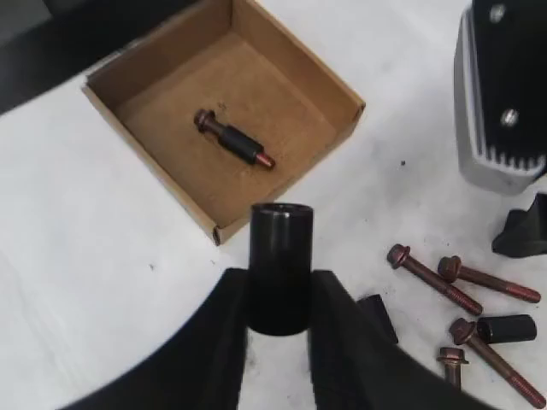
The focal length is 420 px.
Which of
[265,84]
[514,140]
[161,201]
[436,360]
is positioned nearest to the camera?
[514,140]

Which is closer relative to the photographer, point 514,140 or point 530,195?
point 514,140

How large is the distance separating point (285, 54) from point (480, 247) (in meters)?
0.219

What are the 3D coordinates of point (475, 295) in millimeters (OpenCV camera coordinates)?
(148, 80, 313)

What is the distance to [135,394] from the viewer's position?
2.40 inches

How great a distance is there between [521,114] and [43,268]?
1.003 ft

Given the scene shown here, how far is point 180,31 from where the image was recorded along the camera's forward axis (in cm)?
35.2

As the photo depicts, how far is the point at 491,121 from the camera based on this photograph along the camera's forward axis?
153 millimetres

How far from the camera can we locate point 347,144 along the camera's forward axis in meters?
0.355

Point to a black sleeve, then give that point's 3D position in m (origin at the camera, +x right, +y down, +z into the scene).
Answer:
[281,257], at (0.002, 0.019, 0.110)

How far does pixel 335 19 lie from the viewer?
404 millimetres

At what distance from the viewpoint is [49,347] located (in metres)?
0.283

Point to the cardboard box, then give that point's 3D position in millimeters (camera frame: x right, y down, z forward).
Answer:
[299, 64], at (21, -101, 350)

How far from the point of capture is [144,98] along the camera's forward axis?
0.359 meters

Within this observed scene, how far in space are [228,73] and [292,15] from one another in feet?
0.296

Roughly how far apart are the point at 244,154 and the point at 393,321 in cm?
16.5

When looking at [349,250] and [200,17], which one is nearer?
[349,250]

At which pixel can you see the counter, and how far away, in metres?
(103,283), 0.301 metres

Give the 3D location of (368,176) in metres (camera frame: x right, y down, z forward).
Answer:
(0.077, -0.008, 0.345)

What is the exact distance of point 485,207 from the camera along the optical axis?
34.0 centimetres
